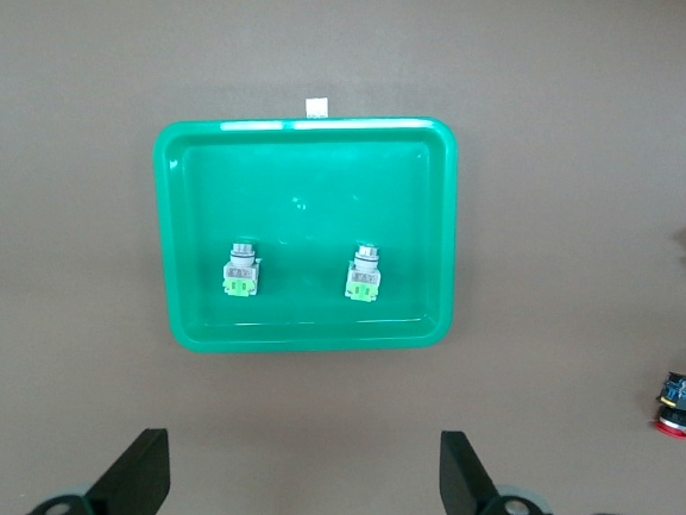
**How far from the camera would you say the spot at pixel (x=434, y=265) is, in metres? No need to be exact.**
0.55 metres

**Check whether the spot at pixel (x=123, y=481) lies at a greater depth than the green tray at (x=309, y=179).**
nope

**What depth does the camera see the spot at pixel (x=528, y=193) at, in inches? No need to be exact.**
22 inches

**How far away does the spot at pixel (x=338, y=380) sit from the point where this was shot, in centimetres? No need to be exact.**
59 centimetres

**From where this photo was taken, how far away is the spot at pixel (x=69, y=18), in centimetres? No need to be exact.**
49 centimetres

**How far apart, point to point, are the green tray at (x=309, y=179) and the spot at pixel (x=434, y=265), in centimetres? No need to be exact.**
18 centimetres

